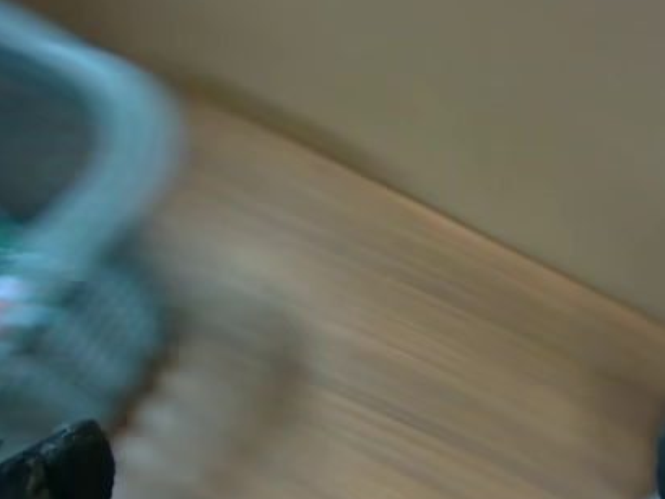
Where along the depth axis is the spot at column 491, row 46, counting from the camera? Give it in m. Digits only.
0.414
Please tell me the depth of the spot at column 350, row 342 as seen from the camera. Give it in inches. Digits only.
21.2
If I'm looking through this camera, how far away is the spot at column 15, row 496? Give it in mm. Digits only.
75
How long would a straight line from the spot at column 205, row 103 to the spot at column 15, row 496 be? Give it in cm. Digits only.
65.4
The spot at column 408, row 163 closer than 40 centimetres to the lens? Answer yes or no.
no
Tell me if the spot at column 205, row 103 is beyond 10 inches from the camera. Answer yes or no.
yes
